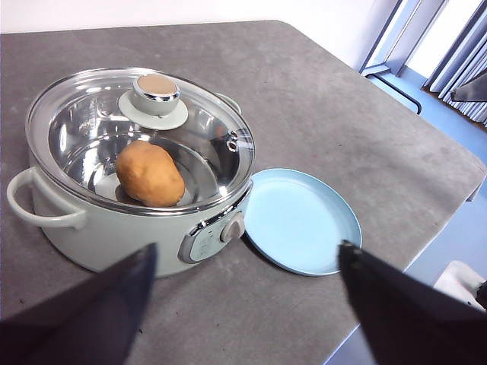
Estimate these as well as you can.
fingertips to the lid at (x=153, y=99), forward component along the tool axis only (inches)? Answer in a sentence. The remaining forward travel before the fingers are even with the lid at (x=153, y=99) is 9.1 in.
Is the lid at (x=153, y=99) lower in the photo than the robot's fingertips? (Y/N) N.
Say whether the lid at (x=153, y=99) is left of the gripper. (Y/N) Y
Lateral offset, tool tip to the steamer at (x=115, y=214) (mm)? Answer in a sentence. Measured left/right from the fingertips, the steamer at (x=115, y=214) sits 119 mm to the left.
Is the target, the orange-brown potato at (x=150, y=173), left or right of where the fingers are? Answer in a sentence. Compared with the jaws, the orange-brown potato at (x=150, y=173) is off to the left.
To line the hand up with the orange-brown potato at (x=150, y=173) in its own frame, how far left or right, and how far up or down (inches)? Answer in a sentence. The alignment correction needed for the orange-brown potato at (x=150, y=173) in the tool frame is 4.3 in to the left and 2.1 in down.
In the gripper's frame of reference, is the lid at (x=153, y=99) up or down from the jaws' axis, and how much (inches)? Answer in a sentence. The gripper's vertical error to the lid at (x=153, y=99), expressed in its own frame, is 1.2 in up.
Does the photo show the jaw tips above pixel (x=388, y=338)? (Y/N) Y.
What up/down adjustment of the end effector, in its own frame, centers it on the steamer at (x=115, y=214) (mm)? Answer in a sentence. For the arm to point straight at the steamer at (x=115, y=214), its up/down shift in gripper coordinates is 62 mm down.
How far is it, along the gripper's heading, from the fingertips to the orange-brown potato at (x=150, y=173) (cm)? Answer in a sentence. The approach depth from the fingertips to the orange-brown potato at (x=150, y=173) is about 24.9 cm.
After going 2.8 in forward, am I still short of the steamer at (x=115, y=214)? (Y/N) Y
